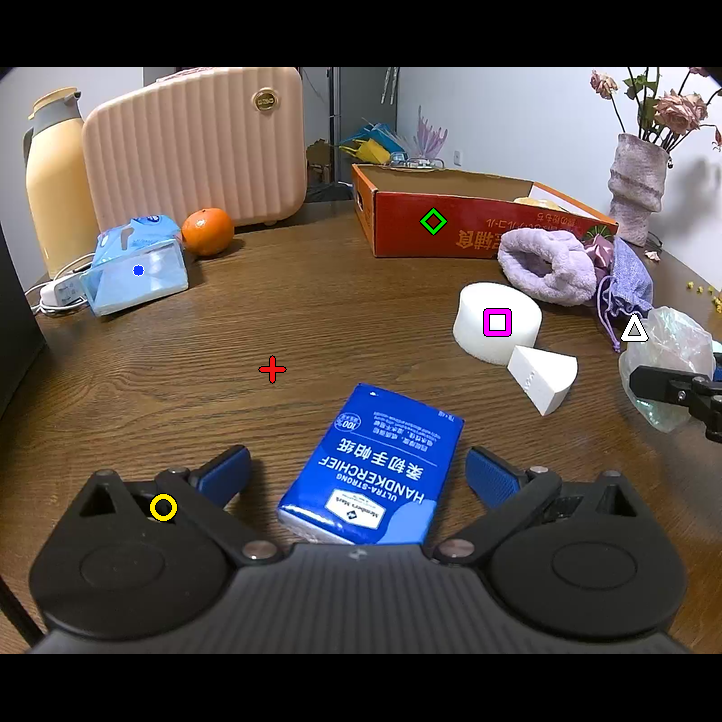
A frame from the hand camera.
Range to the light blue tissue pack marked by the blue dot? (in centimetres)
Estimated at 24.9 cm.
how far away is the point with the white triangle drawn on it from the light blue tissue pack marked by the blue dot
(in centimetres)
Straight line: 38.1 cm.
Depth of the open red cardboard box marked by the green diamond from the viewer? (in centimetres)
Looks like 30.4 cm.
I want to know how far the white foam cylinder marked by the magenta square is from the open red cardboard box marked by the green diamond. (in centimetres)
About 16.2 cm.
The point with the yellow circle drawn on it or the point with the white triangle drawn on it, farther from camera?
Looks like the point with the white triangle drawn on it.
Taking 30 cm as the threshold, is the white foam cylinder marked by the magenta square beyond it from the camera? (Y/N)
N
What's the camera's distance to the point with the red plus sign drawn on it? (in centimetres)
Depth: 20.5 cm.
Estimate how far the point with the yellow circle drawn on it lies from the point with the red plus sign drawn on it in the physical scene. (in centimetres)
Around 13.0 cm, point to point.
